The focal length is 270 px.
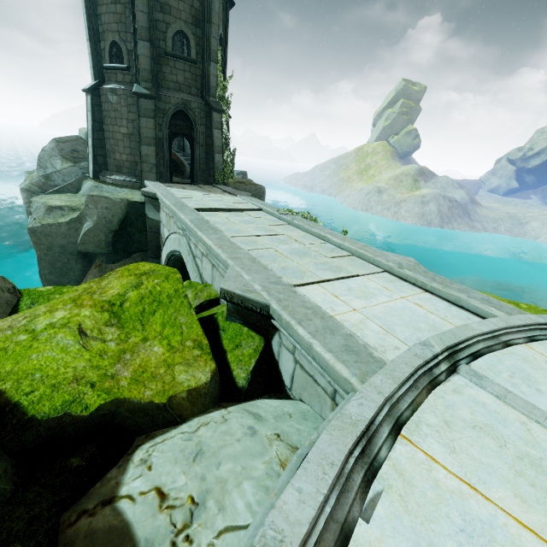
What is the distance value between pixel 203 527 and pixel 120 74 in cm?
1698

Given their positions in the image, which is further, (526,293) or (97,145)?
(526,293)

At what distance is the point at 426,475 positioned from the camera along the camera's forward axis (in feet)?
6.99

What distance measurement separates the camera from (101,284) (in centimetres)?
443

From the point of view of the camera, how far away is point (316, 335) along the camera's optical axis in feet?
11.2

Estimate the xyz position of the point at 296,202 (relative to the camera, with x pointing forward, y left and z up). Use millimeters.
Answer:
(60344, -4997, 15746)

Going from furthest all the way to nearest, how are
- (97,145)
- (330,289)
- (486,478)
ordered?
(97,145) → (330,289) → (486,478)

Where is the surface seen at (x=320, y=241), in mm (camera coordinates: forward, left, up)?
(7953, -1355, 932)

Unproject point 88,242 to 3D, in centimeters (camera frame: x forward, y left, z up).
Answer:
(1203, 814, 137)

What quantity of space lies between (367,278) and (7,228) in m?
61.4

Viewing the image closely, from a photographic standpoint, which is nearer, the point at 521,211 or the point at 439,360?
the point at 439,360

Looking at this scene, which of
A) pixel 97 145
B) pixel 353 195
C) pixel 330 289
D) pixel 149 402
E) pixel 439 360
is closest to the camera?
pixel 149 402

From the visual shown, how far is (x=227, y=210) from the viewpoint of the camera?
403 inches

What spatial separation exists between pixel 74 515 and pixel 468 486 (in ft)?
10.1

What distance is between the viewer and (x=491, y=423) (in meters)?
2.66

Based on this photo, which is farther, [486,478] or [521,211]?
[521,211]

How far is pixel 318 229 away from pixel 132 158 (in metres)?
11.2

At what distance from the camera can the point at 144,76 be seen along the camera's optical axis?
12.5 metres

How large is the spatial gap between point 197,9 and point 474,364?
685 inches

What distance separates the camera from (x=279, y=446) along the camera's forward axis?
284 cm

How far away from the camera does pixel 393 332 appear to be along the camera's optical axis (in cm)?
410

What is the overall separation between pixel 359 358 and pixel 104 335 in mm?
3249

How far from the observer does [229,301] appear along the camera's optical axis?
172 inches
